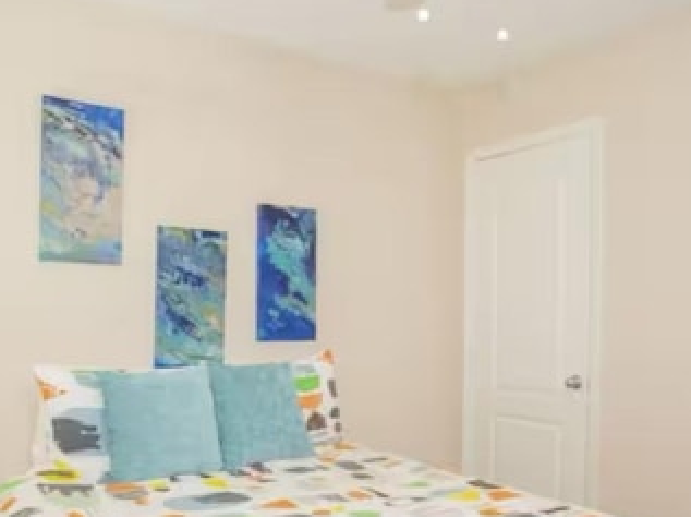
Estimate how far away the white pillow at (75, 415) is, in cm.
241.6
